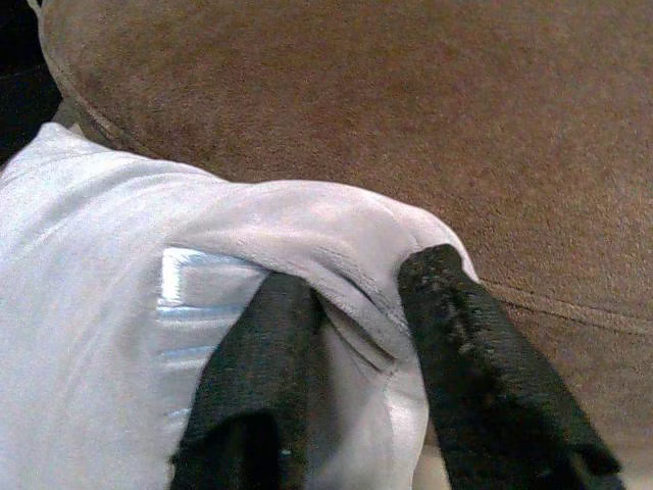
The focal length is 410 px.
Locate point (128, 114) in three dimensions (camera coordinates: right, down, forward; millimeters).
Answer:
(-97, -64, 209)

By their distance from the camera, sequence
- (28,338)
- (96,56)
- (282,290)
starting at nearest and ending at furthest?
(282,290)
(28,338)
(96,56)

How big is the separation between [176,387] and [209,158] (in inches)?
4.69

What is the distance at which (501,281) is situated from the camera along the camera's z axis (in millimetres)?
155

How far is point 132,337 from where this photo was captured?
95mm

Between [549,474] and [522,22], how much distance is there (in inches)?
7.36

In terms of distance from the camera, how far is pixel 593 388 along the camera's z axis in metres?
0.18

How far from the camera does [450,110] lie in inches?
6.40

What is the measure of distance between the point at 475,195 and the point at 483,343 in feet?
0.33

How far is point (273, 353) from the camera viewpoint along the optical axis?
2.62 inches

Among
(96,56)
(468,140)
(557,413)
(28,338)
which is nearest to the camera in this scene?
(557,413)

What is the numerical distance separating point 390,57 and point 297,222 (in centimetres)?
11.3

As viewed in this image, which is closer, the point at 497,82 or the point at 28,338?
the point at 28,338

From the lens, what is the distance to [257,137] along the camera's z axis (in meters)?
0.18

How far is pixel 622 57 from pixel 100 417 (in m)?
0.22

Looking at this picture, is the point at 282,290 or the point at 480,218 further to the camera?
the point at 480,218

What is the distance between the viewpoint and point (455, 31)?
7.09 inches

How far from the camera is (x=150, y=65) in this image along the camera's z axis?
20.7cm

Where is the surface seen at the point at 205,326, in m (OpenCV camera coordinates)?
(-0.025, 0.018, 0.091)

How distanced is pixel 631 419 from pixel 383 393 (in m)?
0.17

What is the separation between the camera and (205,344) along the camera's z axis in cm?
9.1

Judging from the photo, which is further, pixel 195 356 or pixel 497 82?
pixel 497 82

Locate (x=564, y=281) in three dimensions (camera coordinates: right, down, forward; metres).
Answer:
(0.089, 0.014, 0.151)
